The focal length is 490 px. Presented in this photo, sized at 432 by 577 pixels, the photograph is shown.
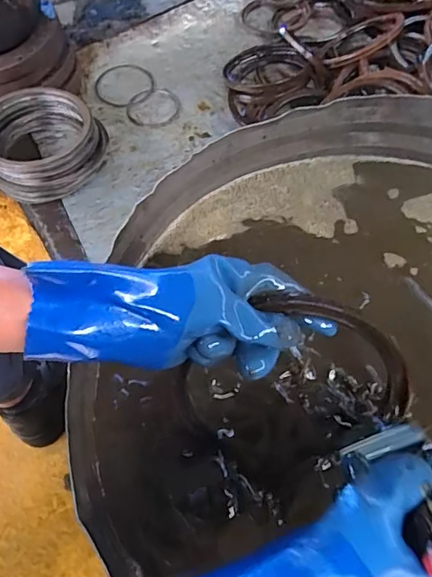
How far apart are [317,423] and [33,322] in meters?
0.281

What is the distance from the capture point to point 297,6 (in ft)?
3.783

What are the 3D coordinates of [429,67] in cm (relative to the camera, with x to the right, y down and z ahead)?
(38.4, -40.2, 92.7)

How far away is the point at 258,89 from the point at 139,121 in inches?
9.73

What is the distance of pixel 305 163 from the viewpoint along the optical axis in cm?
60.3

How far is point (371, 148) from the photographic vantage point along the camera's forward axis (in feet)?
1.962

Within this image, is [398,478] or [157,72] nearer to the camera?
[398,478]

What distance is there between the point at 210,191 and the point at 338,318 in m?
0.258

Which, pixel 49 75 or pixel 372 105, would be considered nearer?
pixel 372 105

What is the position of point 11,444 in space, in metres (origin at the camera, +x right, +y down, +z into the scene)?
(-0.316, 0.239, 0.738)

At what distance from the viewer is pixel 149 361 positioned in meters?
0.370

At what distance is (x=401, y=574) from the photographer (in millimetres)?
297

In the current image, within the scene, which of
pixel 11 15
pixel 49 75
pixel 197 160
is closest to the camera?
pixel 197 160

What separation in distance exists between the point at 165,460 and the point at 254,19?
105.4 centimetres

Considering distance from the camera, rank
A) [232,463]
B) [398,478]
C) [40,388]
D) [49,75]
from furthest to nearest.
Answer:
[49,75] → [40,388] → [232,463] → [398,478]

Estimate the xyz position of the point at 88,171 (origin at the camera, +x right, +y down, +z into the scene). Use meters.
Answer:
(-0.234, -0.214, 0.877)

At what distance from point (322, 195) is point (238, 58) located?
630 mm

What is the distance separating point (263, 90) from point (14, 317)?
31.46 inches

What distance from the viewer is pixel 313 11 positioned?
1.159 metres

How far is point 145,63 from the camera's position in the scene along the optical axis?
1063mm

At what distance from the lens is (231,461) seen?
46.0 centimetres

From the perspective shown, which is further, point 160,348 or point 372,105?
point 372,105

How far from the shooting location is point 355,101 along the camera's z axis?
539mm
